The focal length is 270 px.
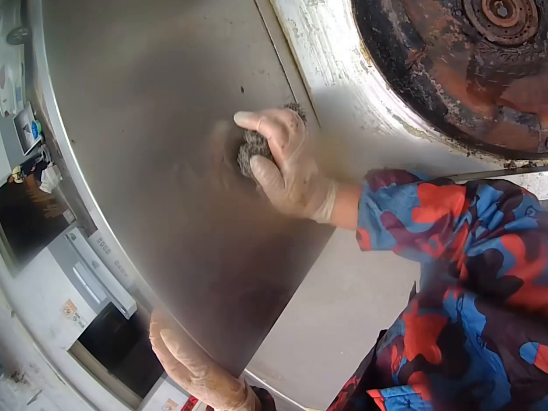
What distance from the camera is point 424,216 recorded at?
9.58 inches

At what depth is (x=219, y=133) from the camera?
0.887 ft

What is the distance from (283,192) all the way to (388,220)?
0.118 m

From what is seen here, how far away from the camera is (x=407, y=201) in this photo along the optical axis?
0.867 feet

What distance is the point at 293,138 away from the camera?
0.261 m

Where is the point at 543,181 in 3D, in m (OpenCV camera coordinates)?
(0.363, -0.039, 0.223)

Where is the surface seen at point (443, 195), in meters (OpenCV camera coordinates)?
(0.177, -0.012, 0.241)

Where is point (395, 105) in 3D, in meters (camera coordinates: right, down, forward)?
(0.170, -0.149, 0.339)

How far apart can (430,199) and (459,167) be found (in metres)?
0.146

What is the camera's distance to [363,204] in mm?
276

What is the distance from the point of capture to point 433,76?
0.230 metres

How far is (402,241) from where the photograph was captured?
262mm

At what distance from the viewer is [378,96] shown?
0.346 m

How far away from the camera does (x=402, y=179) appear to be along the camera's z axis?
290 mm
